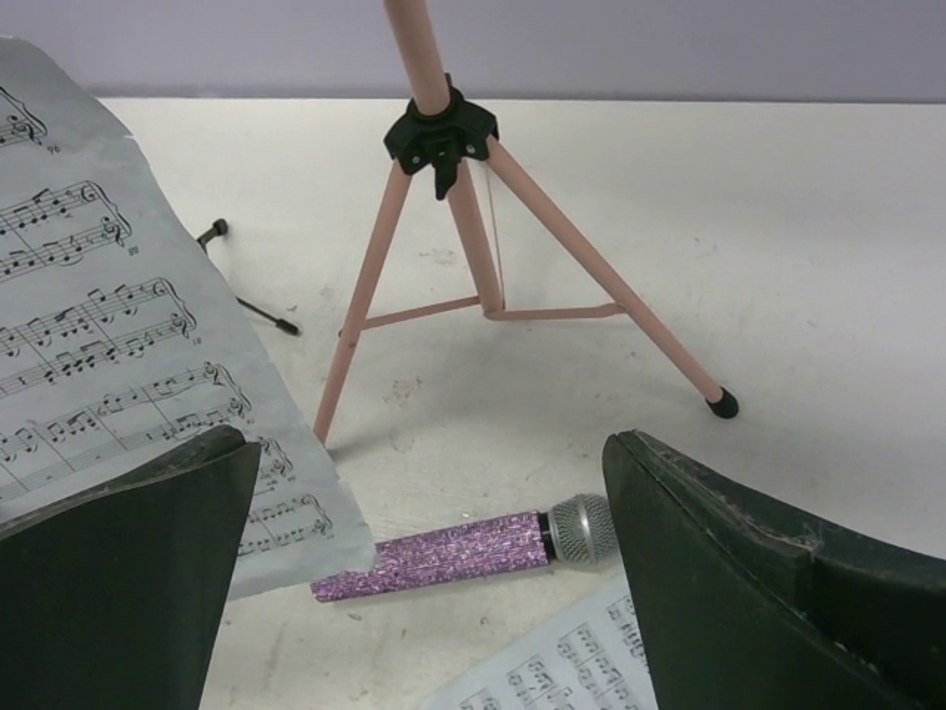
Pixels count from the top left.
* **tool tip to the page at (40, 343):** 0.164 meters
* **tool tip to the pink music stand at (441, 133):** 0.238 meters
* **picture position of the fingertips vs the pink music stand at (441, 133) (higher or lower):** lower
